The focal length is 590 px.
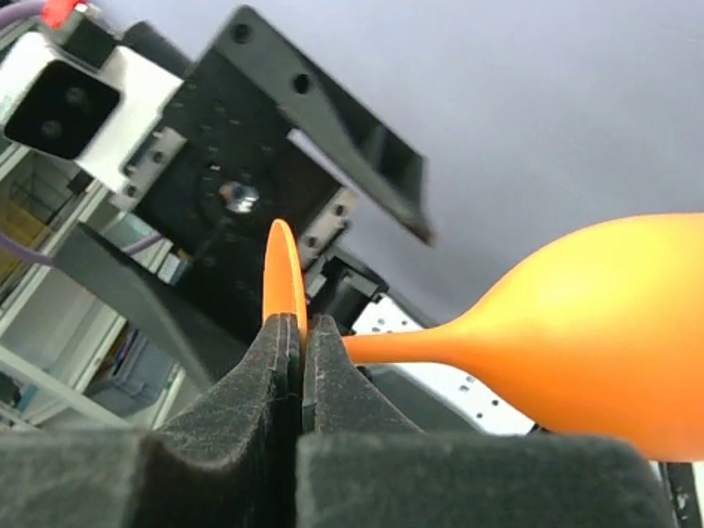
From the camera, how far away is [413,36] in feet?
1.896

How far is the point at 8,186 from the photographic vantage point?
2.118 metres

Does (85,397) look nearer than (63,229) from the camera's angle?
Yes

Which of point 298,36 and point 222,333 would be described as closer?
point 222,333

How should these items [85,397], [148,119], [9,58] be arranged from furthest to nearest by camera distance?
[85,397] → [148,119] → [9,58]

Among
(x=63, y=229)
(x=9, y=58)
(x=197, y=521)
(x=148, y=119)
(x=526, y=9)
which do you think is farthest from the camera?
(x=63, y=229)

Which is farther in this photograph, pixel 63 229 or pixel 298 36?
pixel 63 229

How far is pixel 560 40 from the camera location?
1.807 feet

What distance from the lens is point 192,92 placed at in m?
0.239

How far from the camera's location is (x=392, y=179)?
238 mm

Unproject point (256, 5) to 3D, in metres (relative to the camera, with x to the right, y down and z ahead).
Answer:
(-0.098, -0.267, 0.589)

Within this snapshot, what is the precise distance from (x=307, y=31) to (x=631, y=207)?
0.415 m

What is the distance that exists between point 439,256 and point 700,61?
37.6 centimetres

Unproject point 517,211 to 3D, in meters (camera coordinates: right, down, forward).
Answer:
(0.201, -0.064, 0.717)

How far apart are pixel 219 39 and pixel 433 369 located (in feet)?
1.285

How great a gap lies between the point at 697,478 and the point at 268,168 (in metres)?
0.511

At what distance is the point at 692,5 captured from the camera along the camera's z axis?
50.6 centimetres

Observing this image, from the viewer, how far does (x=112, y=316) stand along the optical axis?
2173 mm

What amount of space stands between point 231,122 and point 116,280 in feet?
0.268

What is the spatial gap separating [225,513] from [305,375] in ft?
0.170

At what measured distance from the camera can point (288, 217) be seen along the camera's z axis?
10.60 inches

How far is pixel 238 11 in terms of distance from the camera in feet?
0.724

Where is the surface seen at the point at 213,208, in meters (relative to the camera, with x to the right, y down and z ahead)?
(-0.062, -0.025, 0.260)
